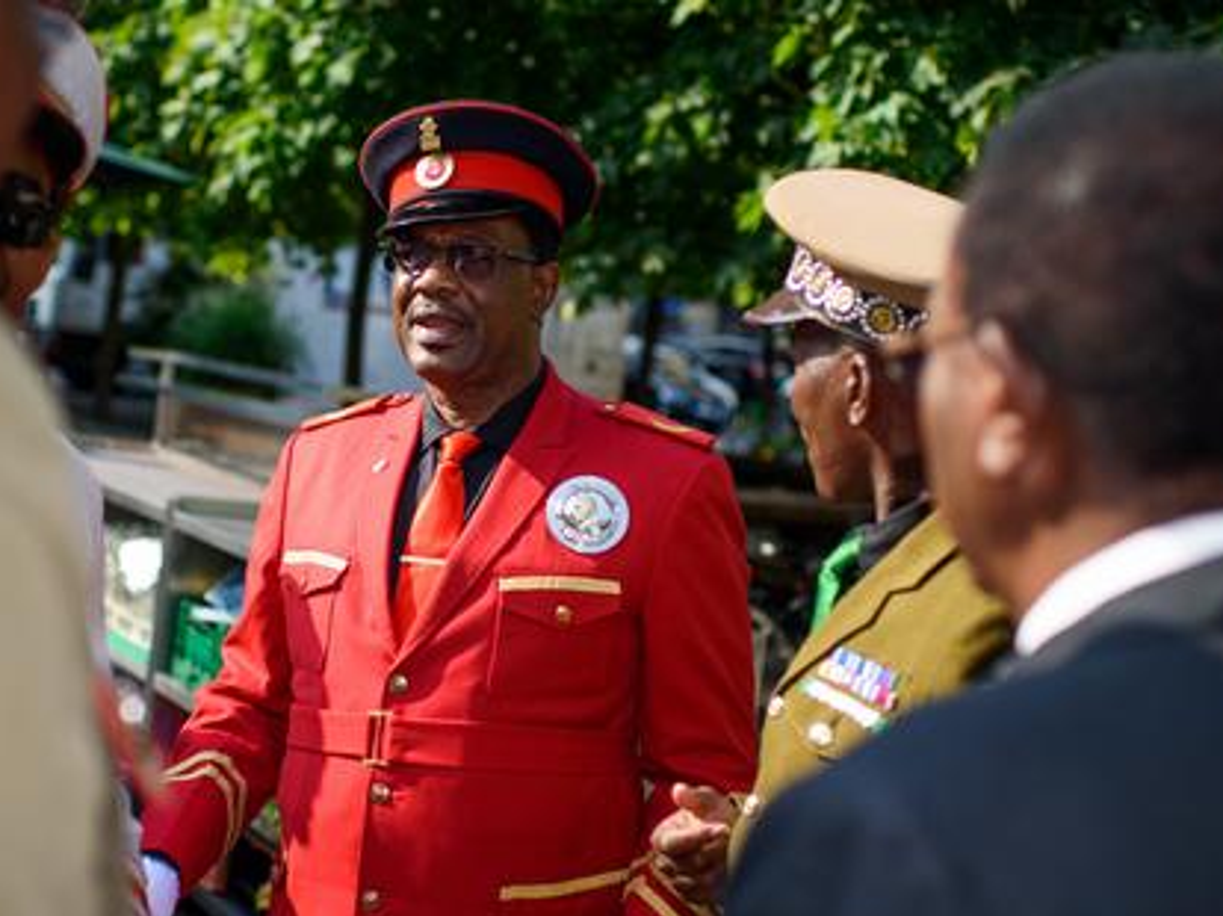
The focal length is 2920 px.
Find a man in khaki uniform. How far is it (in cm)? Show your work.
Pixel: (852, 459)
Edge pixels: (710, 896), (887, 181)
Size in pixels = √((887 - 710)² + (896 - 181)²) = 737 px
Physical size ≈ 62.7 cm
Depth = focal length · physical size / size in pixels = 2920 · 62.7 / 737 = 248.4 cm
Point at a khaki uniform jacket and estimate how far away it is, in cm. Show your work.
Pixel: (890, 636)
Edge pixels: (734, 834), (967, 568)
Size in pixels = √((967 - 734)² + (834 - 568)²) = 354 px
Physical size ≈ 28.4 cm
Depth = focal length · physical size / size in pixels = 2920 · 28.4 / 354 = 234.3 cm
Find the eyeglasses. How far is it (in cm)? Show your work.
Pixel: (450, 258)
Edge pixels: (379, 252), (547, 261)
Size in pixels = √((547 - 379)² + (261 - 252)²) = 168 px
Physical size ≈ 16.8 cm
Depth = focal length · physical size / size in pixels = 2920 · 16.8 / 168 = 292.0 cm
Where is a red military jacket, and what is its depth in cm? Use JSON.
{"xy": [471, 752], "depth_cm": 272.4}
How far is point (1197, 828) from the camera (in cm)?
158.9
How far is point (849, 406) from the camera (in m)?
2.588
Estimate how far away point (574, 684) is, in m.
2.740
